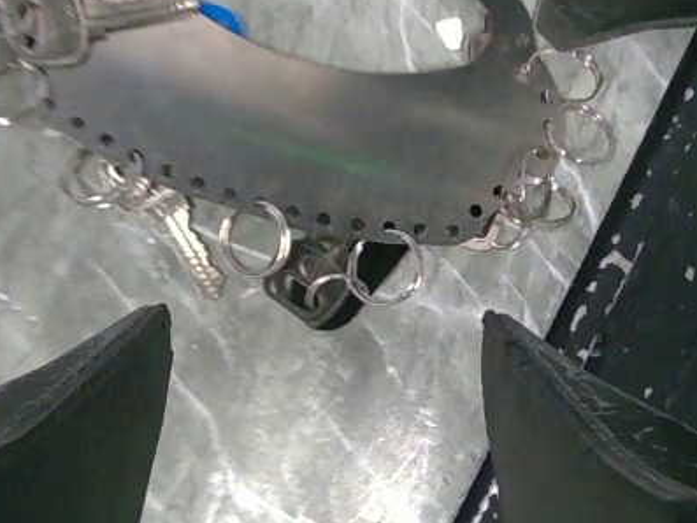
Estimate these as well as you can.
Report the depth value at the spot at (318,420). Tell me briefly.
Somewhere near 23.1 cm.
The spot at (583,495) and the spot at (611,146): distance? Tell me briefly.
Around 18.3 cm, point to point.
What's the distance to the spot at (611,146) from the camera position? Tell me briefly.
Roughly 24.4 cm.
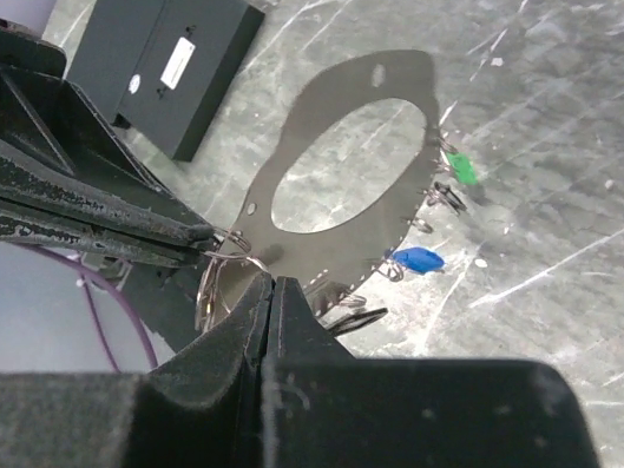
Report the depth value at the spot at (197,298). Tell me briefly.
Somewhere near 47.8 cm.
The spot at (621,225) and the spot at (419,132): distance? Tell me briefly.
Around 14.8 cm, point to point.
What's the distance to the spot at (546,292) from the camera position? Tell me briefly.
Roughly 34.6 cm.
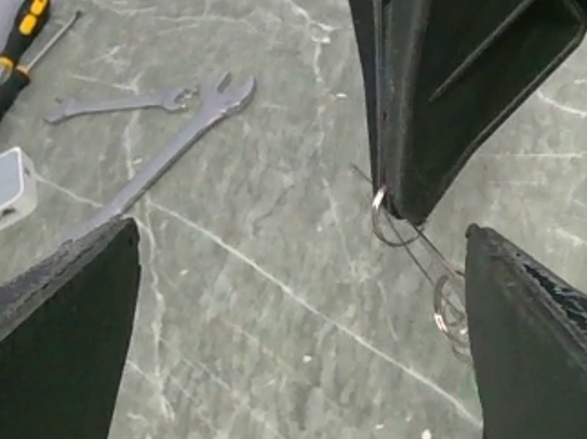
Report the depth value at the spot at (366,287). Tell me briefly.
Somewhere near 52.2 cm.
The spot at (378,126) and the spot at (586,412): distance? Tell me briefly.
Around 15.6 cm, point to point.
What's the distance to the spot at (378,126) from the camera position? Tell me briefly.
Roughly 22.8 cm.
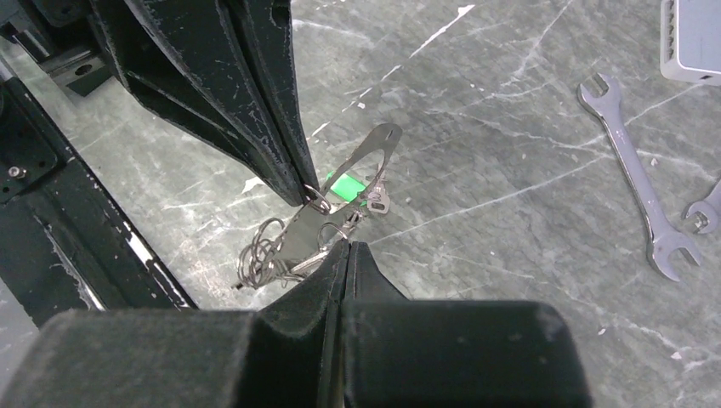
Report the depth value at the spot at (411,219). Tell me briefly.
Somewhere near 37.0 cm.
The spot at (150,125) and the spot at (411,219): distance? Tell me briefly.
Around 28.8 cm, point to point.
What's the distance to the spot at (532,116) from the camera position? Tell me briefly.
Roughly 39.3 cm.
